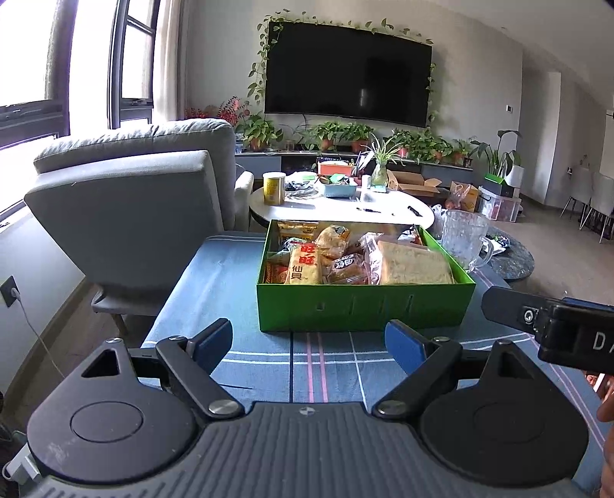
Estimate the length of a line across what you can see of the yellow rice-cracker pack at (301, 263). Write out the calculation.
Physical span ≈ 3.8 cm
Edges: (289, 263), (320, 263)
Span in the image = 320 - 289 = 31 px
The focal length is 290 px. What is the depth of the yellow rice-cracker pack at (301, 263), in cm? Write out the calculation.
Depth = focal length · physical span / span in the image = 290 · 3.8 / 31 = 35.5 cm
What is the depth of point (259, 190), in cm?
121.5
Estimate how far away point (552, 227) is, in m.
2.542
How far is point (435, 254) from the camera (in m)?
0.376
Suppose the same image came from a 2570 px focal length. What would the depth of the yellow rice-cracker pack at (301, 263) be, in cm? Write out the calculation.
Depth = focal length · physical span / span in the image = 2570 · 3.8 / 31 = 315.0 cm
